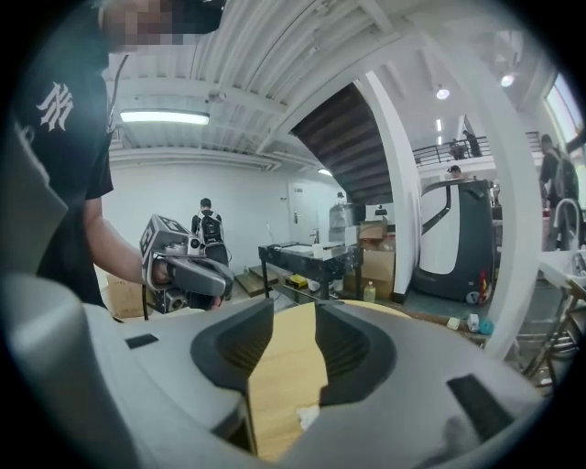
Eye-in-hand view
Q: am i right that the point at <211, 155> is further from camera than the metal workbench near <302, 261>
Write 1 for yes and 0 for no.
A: 1
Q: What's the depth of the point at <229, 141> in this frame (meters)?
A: About 2.301 m.
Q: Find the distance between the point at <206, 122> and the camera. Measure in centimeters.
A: About 131.6 cm.
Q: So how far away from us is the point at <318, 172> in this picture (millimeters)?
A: About 4322 mm.
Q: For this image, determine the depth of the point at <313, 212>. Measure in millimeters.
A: About 4137 mm.
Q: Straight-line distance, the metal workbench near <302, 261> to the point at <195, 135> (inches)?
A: About 110.7 in.
